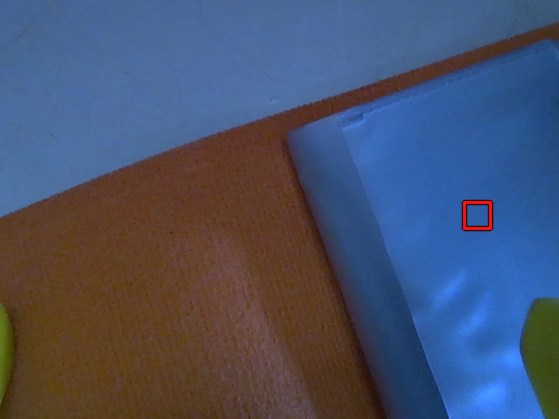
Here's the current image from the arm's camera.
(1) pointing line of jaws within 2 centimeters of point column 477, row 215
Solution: no
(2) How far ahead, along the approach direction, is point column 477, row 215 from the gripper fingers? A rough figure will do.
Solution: Approximately 2 centimeters.
